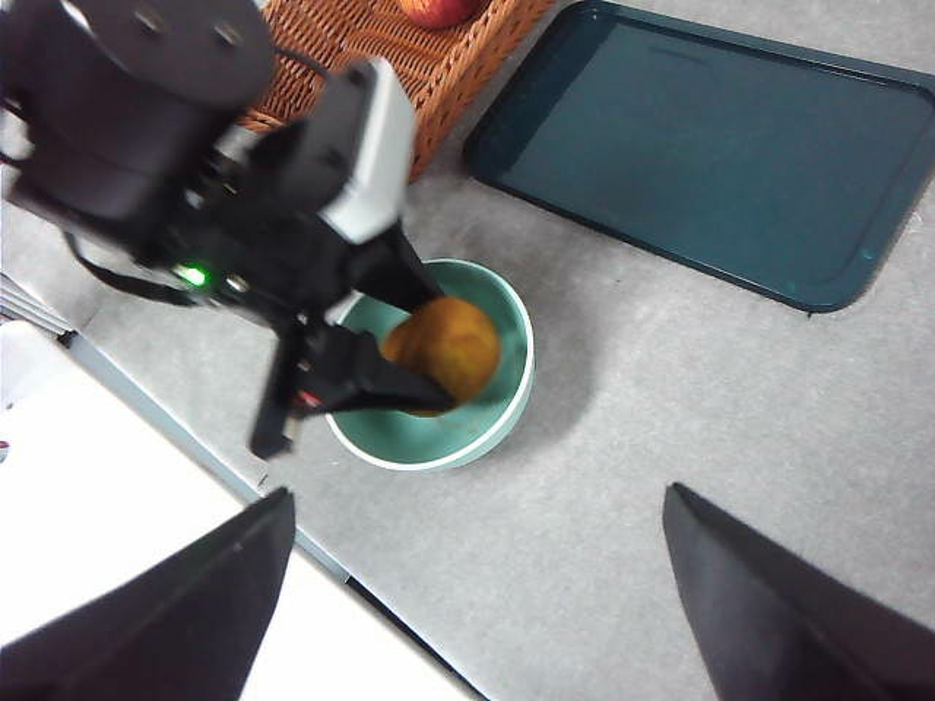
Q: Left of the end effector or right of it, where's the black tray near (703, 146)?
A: Right, judging by the image.
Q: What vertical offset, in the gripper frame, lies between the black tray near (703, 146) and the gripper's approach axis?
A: 0.041 meters up.
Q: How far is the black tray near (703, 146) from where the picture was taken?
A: It's 0.407 meters away.
